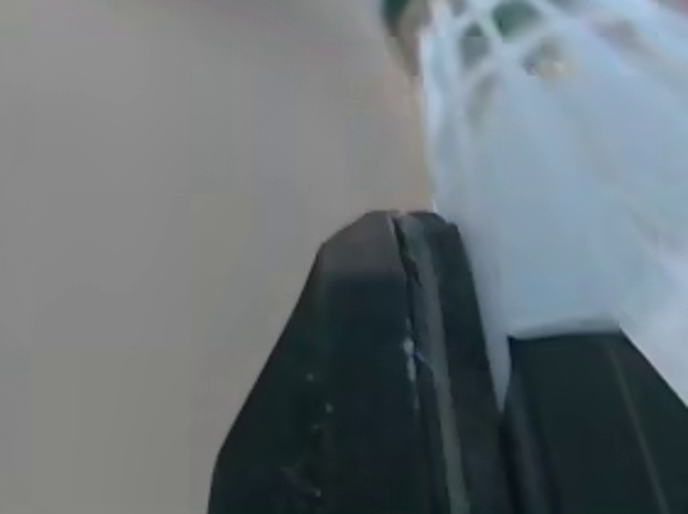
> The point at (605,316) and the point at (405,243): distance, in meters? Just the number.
0.016
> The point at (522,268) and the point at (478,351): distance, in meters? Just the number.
0.013
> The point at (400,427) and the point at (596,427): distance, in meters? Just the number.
0.013
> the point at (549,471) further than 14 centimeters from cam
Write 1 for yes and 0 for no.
0
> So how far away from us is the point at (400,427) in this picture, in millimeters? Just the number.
62
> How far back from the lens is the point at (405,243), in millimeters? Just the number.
74
